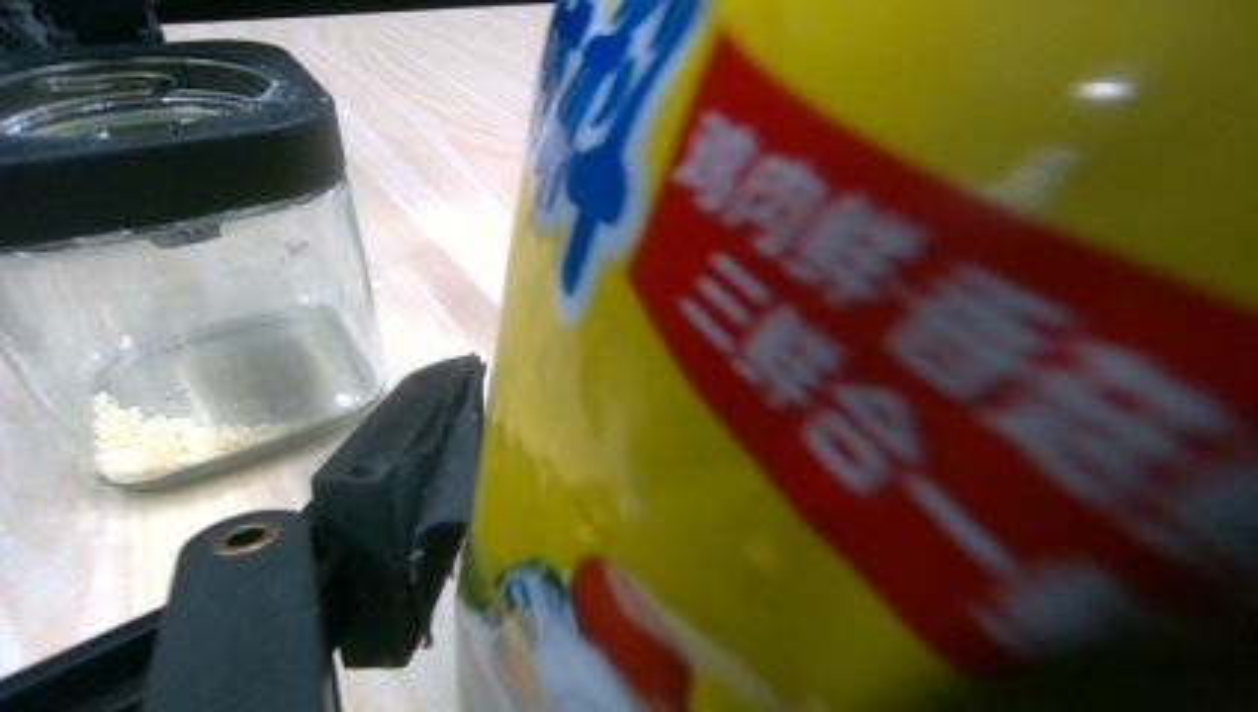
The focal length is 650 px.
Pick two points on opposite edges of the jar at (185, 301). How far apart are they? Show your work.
Actual span ≈ 10.4 cm
Endpoints: (165, 47), (200, 472)
Span in the image = √((200 − 165)² + (472 − 47)²) = 426 px
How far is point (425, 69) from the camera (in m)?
0.43
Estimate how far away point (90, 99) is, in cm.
15.0
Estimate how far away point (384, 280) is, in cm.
23.5
